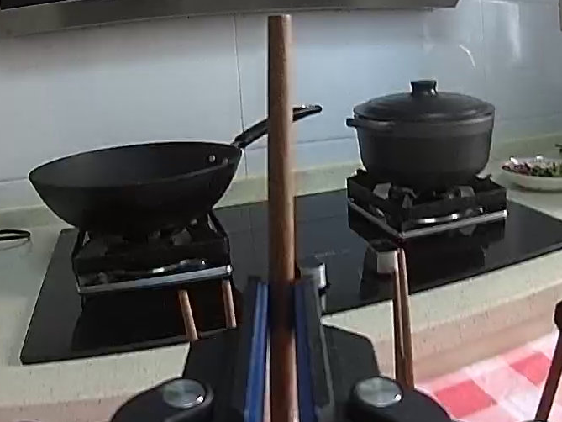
### the spot where the black pot seen at <420, 138> is: what camera-relative move (left/right, up/down, forward/back) gets the wok seen at <136, 187> there? Answer in m.
0.370m right, 0.065m up and 0.154m forward

### Would the gripper, opening to 0.1m, be too small for the black pot seen at <420, 138>? Answer yes or no.
Yes

